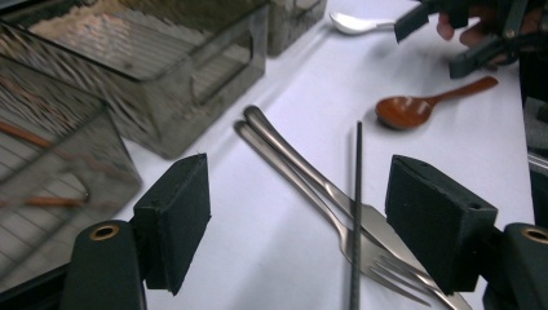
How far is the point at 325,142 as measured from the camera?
0.248 meters

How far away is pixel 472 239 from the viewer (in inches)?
2.71

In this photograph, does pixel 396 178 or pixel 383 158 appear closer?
pixel 396 178

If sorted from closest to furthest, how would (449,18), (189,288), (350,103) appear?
(189,288)
(350,103)
(449,18)

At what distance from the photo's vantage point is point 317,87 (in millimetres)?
299

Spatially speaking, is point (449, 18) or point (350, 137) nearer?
point (350, 137)

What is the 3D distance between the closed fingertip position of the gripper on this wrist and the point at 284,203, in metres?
0.097

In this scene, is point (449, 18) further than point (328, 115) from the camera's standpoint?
Yes

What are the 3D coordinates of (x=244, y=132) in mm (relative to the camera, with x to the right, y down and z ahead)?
(-25, -20, 244)

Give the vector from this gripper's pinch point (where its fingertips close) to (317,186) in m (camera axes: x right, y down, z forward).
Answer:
(0.023, 0.016, 0.098)

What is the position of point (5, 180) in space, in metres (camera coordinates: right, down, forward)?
(-0.113, 0.011, 0.117)

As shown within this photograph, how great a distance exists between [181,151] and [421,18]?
28.5 cm

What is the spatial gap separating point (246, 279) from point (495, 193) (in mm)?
208

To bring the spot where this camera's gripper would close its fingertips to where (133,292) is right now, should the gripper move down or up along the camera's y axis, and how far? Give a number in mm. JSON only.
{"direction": "down", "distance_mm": 17}

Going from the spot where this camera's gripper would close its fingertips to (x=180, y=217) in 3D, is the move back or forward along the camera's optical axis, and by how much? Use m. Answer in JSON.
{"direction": "back", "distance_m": 0.038}

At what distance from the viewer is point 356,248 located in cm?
18.4

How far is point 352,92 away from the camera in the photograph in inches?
11.68

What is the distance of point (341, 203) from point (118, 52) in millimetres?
295

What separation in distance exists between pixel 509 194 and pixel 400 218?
19.7 centimetres

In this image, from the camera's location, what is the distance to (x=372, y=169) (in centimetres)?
23.2

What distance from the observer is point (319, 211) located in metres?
0.203

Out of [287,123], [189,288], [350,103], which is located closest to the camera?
[189,288]

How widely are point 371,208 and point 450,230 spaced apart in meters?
0.136

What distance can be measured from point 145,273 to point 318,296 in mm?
126

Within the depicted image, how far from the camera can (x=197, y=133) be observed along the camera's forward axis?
0.765 ft

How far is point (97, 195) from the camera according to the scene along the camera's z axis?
0.548ft

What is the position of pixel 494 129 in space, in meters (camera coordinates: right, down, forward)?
(0.216, -0.025, 0.272)
